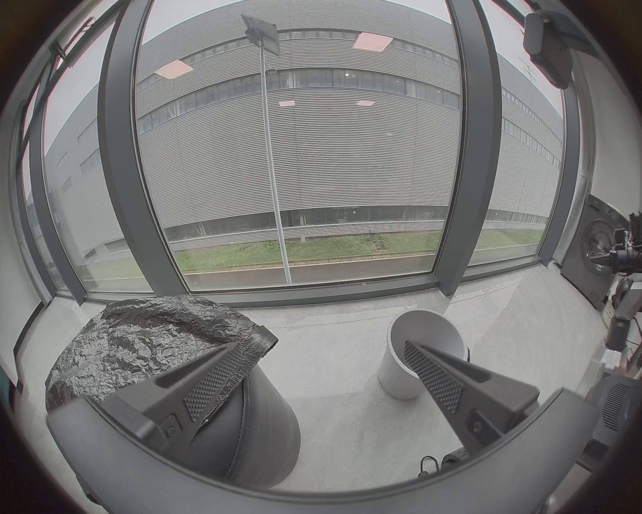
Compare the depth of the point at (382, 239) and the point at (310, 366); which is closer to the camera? the point at (310, 366)
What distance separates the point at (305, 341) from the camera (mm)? about 640 millimetres
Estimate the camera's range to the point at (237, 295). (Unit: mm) about 777 millimetres
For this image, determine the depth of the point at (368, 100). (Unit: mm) about 460 millimetres
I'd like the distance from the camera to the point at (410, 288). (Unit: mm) about 826 millimetres
